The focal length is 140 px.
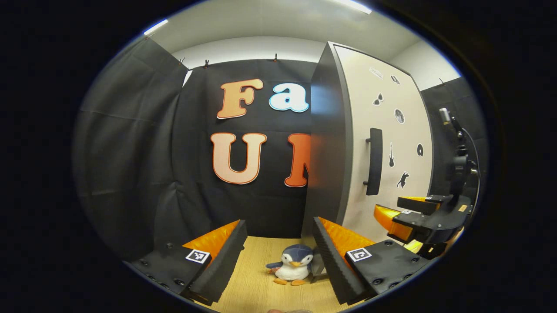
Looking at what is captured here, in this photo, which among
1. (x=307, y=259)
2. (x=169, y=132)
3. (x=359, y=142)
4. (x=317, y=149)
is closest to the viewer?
(x=359, y=142)

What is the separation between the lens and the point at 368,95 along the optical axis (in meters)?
0.243

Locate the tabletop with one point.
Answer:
(256, 282)

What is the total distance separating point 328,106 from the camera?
361mm

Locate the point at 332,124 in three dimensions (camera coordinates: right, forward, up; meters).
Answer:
(0.144, 0.336, 0.099)

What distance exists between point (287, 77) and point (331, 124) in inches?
25.41

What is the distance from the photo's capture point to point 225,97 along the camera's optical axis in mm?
735

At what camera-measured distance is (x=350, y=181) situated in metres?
0.253

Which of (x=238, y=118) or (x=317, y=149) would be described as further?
(x=238, y=118)

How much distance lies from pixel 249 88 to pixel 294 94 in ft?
0.923

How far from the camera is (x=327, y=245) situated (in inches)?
3.38

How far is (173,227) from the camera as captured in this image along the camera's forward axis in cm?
53.2

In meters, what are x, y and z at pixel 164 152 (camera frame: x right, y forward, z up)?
(-0.659, 0.596, 0.035)

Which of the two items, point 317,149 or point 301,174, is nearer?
point 317,149

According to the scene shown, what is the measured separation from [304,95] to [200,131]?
67.1 centimetres

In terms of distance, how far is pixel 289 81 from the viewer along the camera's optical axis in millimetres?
748

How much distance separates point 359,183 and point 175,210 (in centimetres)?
90.1

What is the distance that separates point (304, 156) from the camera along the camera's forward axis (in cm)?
68.6
